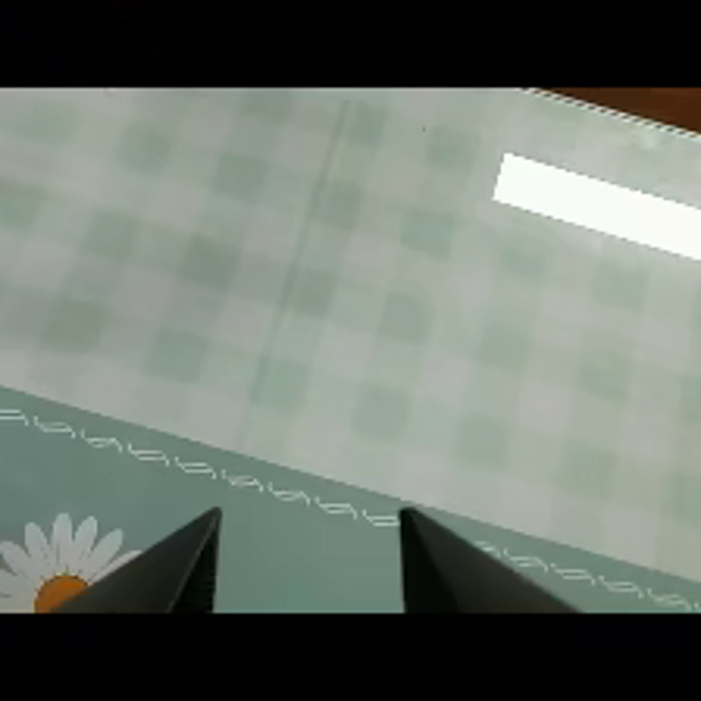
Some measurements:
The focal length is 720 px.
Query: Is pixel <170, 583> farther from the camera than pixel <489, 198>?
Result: nope
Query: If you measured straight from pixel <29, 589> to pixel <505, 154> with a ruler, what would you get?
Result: 50.4 centimetres
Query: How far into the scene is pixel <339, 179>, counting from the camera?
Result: 59.3 centimetres
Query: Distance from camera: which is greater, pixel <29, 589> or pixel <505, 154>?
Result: pixel <505, 154>
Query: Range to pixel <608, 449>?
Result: 54.8 centimetres
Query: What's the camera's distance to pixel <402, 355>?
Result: 55.8 centimetres
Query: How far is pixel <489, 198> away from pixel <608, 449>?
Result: 22.3 centimetres
